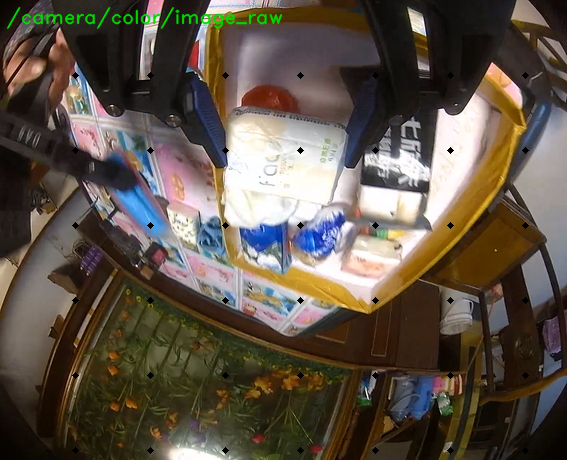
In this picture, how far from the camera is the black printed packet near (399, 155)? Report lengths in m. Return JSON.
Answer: {"estimate_m": 0.126}
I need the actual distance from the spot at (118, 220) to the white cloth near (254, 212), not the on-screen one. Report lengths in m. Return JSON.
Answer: {"estimate_m": 0.564}
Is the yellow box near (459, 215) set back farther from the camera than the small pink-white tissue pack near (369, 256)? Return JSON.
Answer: {"estimate": false}
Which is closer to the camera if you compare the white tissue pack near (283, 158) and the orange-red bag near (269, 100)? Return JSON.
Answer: {"estimate": "white tissue pack"}
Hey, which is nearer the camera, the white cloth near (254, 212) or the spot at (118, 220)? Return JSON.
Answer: {"estimate": "white cloth near (254, 212)"}
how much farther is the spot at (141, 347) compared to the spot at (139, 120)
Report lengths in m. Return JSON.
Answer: {"estimate_m": 0.845}
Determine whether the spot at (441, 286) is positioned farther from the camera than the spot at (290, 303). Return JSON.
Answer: {"estimate": true}
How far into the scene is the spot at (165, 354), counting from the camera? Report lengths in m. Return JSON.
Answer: {"estimate_m": 1.092}
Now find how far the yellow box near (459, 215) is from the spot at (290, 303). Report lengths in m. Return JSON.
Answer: {"estimate_m": 0.398}
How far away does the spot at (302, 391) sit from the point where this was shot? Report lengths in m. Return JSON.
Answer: {"estimate_m": 1.080}
